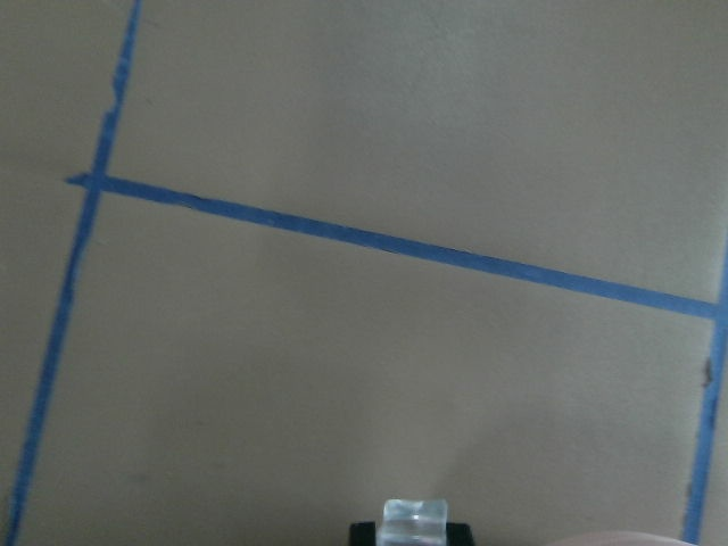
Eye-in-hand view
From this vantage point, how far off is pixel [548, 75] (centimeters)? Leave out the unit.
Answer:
33.9
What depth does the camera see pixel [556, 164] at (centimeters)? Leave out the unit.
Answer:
33.5
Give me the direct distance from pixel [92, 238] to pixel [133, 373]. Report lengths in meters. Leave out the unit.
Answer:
0.089
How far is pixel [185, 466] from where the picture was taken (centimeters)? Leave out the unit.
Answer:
32.2
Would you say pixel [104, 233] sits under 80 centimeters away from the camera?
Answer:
yes
